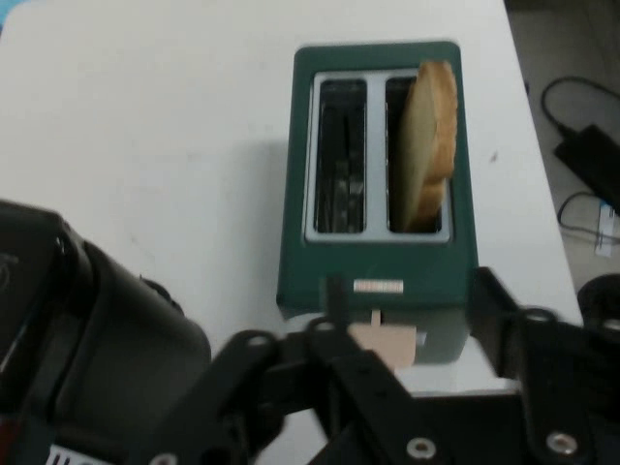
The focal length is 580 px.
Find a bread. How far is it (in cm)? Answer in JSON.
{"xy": [427, 131], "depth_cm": 36.9}
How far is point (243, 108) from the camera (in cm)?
65.3
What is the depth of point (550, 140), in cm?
136.8
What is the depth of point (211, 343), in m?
0.53
